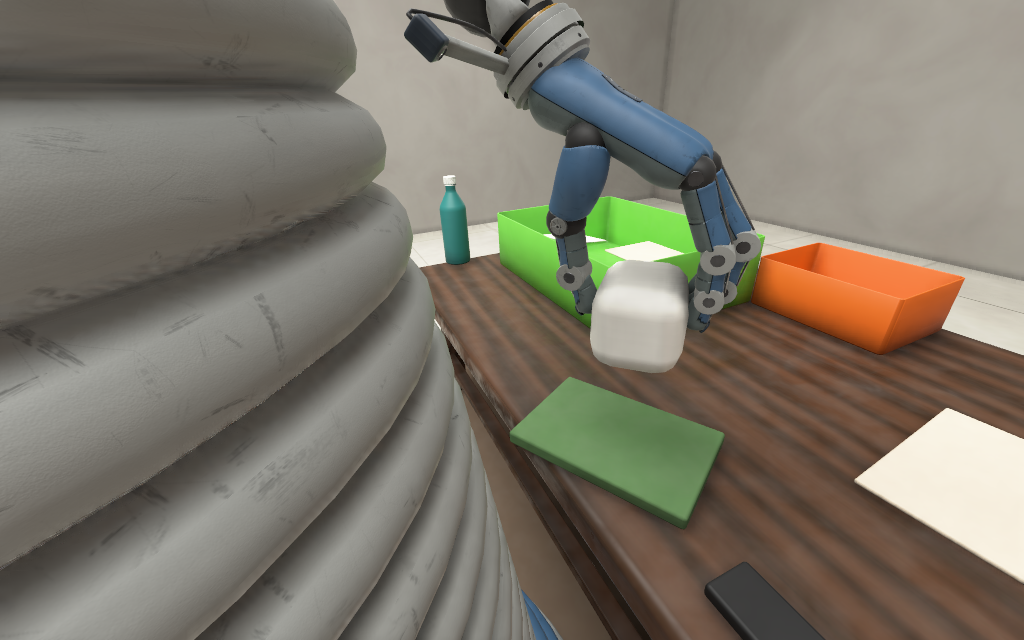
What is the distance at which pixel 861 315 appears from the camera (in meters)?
0.68

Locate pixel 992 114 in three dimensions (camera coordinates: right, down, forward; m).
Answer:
(2.033, -0.869, 1.776)

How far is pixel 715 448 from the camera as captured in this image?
0.49 metres

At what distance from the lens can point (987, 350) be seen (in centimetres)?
67.5

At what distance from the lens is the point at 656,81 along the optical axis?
3.25 meters

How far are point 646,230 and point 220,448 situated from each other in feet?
3.69

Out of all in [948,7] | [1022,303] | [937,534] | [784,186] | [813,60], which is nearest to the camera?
[937,534]

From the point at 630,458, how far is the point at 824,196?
2722 mm

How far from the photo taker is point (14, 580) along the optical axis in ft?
0.23

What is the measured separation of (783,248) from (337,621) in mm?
2737

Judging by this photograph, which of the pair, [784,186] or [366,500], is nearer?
[366,500]

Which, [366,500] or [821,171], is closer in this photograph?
[366,500]

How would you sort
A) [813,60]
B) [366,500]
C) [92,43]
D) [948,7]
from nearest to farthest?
[92,43]
[366,500]
[948,7]
[813,60]

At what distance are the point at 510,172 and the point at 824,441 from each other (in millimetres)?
2836

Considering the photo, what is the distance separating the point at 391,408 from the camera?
0.449 ft

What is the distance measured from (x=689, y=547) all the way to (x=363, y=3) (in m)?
2.91

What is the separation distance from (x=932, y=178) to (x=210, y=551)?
2897 mm

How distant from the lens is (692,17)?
294.8cm

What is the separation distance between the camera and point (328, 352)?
0.425 feet

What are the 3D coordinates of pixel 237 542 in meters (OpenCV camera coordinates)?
(-0.059, 0.048, 0.090)

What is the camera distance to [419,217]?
9.515 ft

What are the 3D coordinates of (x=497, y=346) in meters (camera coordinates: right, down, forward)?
(-0.026, 0.048, 0.754)

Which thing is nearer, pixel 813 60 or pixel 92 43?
pixel 92 43
